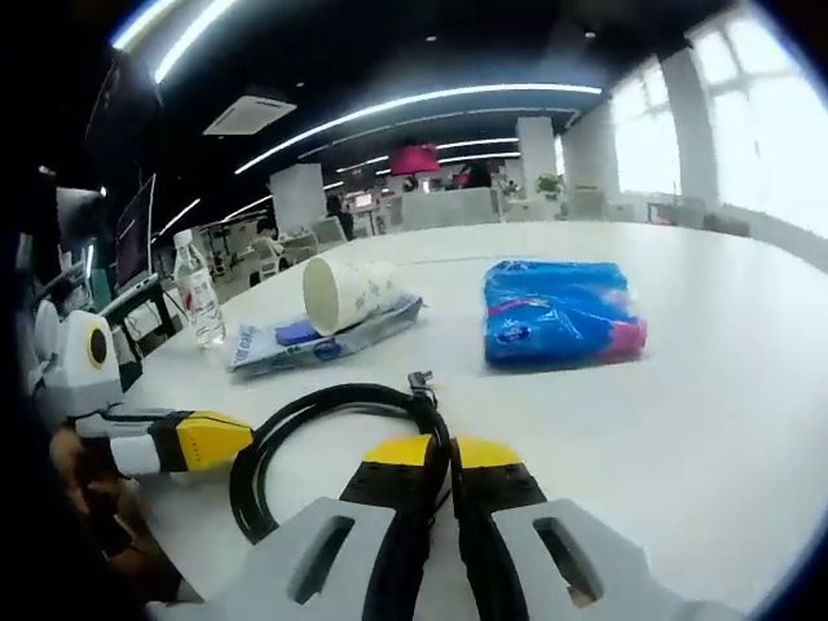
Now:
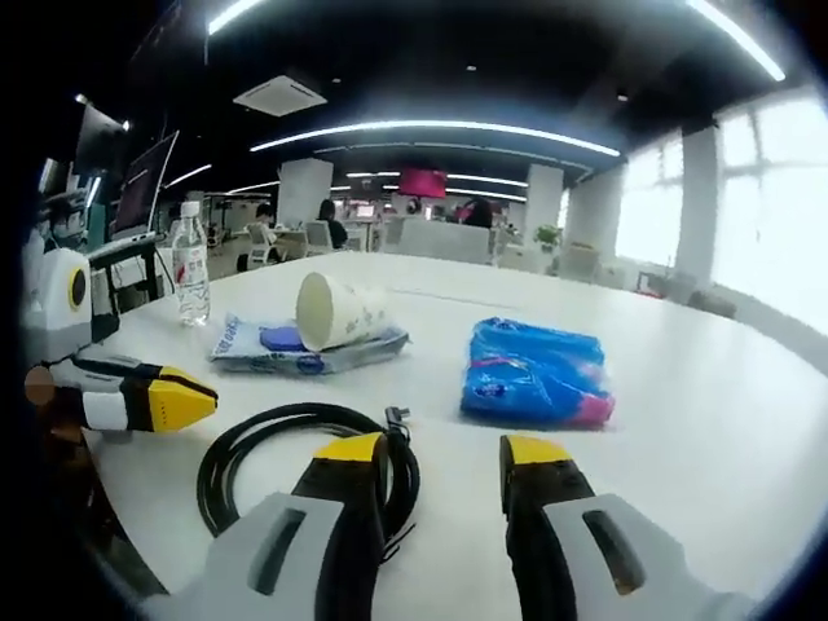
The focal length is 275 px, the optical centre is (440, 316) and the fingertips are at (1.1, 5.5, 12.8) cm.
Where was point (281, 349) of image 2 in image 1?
[296, 342]
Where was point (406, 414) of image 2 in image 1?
[430, 376]
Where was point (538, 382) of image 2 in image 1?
[563, 316]
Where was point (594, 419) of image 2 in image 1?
[628, 348]
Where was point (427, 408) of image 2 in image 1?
[451, 366]
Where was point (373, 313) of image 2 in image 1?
[380, 285]
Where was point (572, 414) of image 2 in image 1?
[604, 346]
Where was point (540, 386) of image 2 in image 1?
[565, 320]
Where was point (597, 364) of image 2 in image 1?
[620, 289]
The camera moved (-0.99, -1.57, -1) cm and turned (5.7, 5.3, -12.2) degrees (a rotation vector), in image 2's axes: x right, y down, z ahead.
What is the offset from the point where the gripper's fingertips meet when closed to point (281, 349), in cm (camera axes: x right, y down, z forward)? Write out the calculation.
Match in image 1: (296, 342)
Lens distortion: too large to triangulate
Depth ≈ 23.9 cm
Right of the camera ≈ -15.8 cm
Down from the camera ≈ 3.3 cm
From the fingertips = (right, down, depth) - fingertips = (-15.8, 3.3, 23.9) - (1.1, 5.5, 12.8) = (-16.9, -2.2, 11.1) cm
If I closed now, would that point be between the fingertips? no
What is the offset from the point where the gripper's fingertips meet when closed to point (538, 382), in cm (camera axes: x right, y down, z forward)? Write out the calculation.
Match in image 1: (563, 316)
Lens distortion: too large to triangulate
Depth ≈ 20.4 cm
Right of the camera ≈ 7.8 cm
Down from the camera ≈ 5.2 cm
From the fingertips = (right, down, depth) - fingertips = (7.8, 5.2, 20.4) - (1.1, 5.5, 12.8) = (6.7, -0.3, 7.6) cm
If I closed now, would that point be between the fingertips? no
